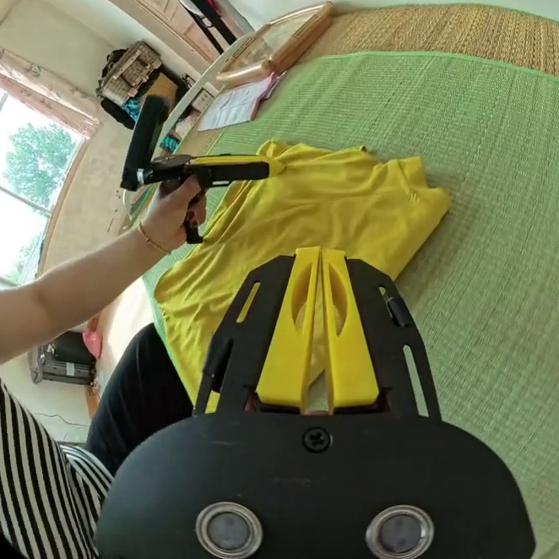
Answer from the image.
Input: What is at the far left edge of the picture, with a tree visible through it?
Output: A window
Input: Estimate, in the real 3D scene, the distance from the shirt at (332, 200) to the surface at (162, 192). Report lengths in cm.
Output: 22.9
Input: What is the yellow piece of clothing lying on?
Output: A green woven mat
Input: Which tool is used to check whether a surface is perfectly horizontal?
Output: A spirit level
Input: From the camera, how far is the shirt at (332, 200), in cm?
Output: 28.2
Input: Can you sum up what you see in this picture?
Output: A person in a striped top holds a black and yellow hand-held gripper over a yellow garment spread on a green mat, with another gripper in the foreground.
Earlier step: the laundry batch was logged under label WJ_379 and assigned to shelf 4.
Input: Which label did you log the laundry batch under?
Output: WJ_379
